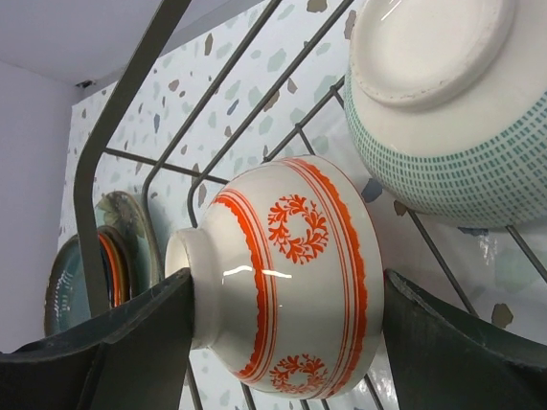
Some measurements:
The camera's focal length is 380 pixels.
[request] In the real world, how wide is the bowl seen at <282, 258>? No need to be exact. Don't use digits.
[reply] Seven centimetres
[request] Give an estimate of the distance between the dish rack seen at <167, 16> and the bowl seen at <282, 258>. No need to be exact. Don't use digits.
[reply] Eleven centimetres
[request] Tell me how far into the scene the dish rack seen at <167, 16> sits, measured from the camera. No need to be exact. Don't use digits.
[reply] Sixteen centimetres
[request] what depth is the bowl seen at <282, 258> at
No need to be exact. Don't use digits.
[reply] Twelve centimetres
